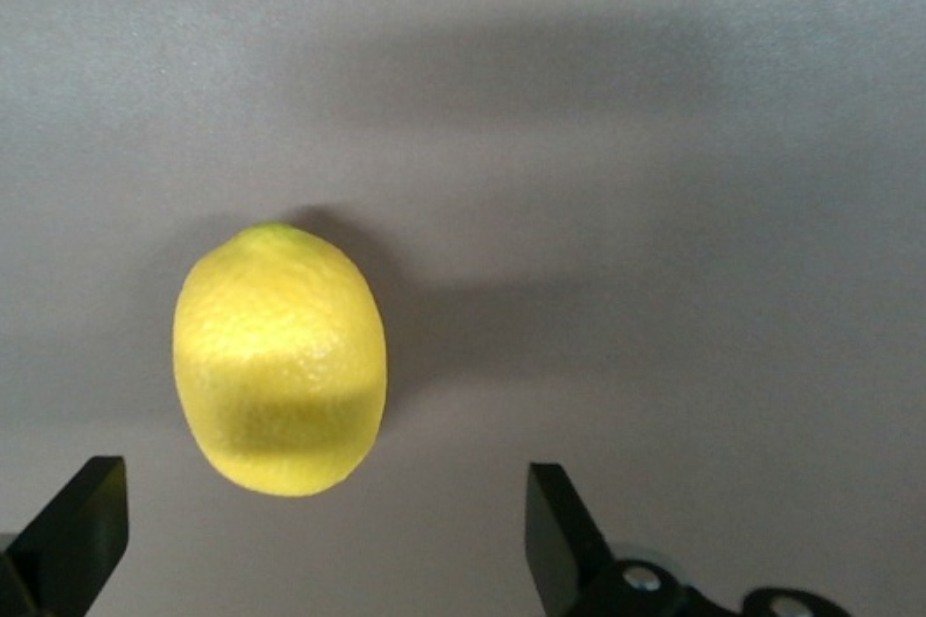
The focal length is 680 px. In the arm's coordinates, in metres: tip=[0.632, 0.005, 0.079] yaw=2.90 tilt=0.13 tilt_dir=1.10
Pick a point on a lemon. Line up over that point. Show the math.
Lemon: at (281, 367)
Spot straight below the gripper: (337, 434)
Error right in the image ≈ -0.015 m
Error up in the image ≈ 0.022 m
Image right, in the arm's axes = (cos(yaw), sin(yaw)) = (cos(2.90), sin(2.90)) = (-0.971, 0.239)
Image up, in the arm's axes = (-sin(yaw), cos(yaw)) = (-0.239, -0.971)
Move = error right × image right + error up × image up = -0.015 × (-0.971, 0.239) + 0.022 × (-0.239, -0.971) = (0.009, -0.025) m
New position = tip + move = (0.632, 0.005) + (0.009, -0.025) = (0.641, -0.020) m
Distance to move = √(0.009² + (-0.025)²) = 0.027 m
Lined up before the move (within 0.02 m)? 0.027 ≥ 0.02, so no
